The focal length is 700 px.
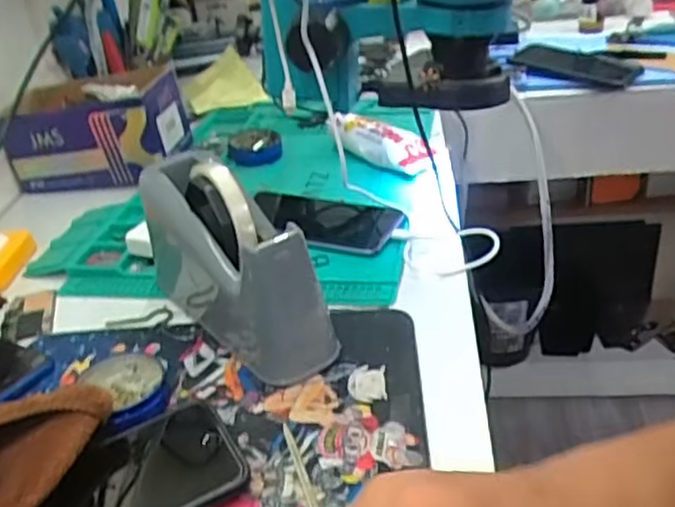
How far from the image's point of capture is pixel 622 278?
1.510m

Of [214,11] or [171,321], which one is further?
[214,11]

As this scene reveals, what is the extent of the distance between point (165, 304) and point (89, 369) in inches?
3.71

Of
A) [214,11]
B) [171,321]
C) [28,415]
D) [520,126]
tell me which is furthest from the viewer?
[214,11]

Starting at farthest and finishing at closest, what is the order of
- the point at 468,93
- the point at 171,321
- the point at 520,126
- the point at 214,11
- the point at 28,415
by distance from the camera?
the point at 214,11, the point at 520,126, the point at 468,93, the point at 171,321, the point at 28,415

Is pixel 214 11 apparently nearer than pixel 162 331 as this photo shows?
No

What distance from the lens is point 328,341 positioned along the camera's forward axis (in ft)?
1.600

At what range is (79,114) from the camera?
2.498ft

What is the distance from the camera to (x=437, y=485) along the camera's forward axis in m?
0.209

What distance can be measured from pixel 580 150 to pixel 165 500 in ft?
2.217

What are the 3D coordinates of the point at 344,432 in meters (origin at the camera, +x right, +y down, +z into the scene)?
(0.004, 0.111, 0.435)

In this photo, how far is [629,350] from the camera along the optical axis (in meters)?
1.420

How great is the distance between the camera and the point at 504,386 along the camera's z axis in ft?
4.754

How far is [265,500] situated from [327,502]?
0.117ft

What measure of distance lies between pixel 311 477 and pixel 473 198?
0.912 meters

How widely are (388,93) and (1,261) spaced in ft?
1.253

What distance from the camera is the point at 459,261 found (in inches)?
23.97

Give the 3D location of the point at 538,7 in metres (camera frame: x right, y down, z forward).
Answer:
(0.346, -0.425, 1.212)

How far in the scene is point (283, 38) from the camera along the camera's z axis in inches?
23.43

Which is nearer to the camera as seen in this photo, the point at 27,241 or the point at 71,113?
the point at 27,241

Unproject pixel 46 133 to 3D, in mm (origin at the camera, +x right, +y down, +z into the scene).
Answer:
(-321, -133, 775)

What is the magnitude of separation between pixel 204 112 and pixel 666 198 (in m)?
0.834

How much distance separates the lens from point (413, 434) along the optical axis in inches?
16.79
